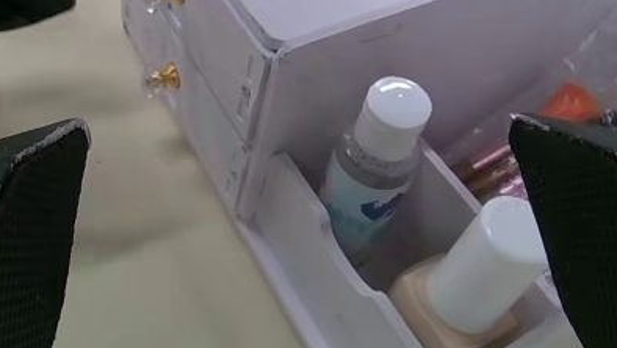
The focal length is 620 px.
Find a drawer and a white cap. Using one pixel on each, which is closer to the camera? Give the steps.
Drawer: pixel (221, 46), depth ≈ 25.4 cm
White cap: pixel (395, 113), depth ≈ 20.9 cm
Comparison: 20.9 < 25.4
Answer: white cap
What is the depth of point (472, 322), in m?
0.19
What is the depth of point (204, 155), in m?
0.31
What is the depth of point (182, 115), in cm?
32.3
